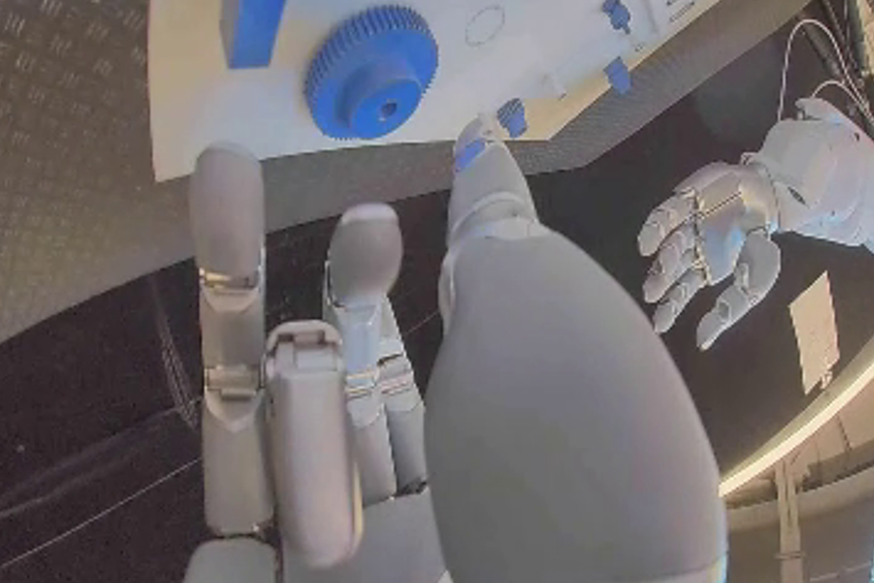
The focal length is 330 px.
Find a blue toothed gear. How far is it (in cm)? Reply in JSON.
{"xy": [377, 67], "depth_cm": 11.8}
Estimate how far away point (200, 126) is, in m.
0.107
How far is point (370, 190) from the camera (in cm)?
26.7
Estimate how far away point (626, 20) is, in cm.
17.5
